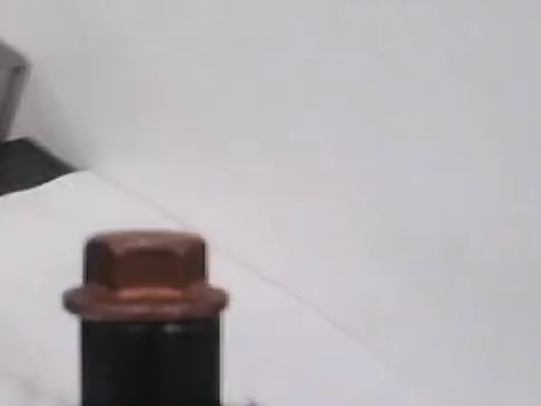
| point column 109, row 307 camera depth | 10.1 cm |
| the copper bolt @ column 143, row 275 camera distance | 10.5 cm |
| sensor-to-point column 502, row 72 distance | 53.4 cm |
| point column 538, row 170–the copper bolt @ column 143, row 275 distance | 46.6 cm |
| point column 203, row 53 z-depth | 58.2 cm |
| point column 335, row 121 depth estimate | 57.0 cm |
